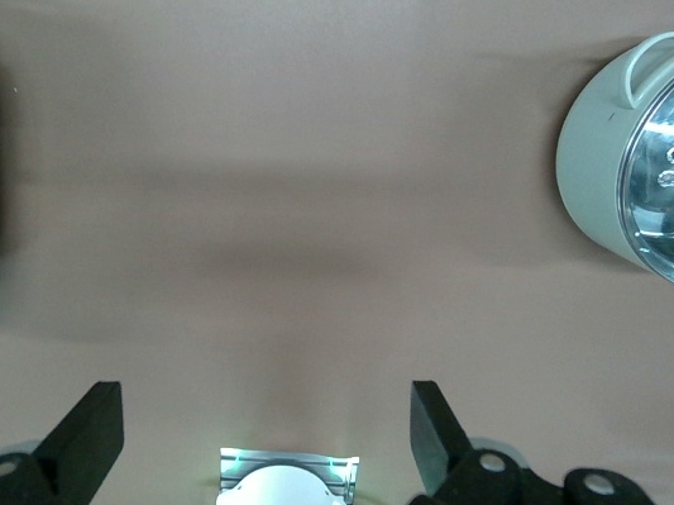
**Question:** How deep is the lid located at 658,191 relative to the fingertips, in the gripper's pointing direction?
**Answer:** 28.7 cm

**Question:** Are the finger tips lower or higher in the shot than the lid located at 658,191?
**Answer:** Lower

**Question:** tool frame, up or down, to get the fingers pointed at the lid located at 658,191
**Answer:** Up

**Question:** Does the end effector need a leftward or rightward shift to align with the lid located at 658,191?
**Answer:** Right

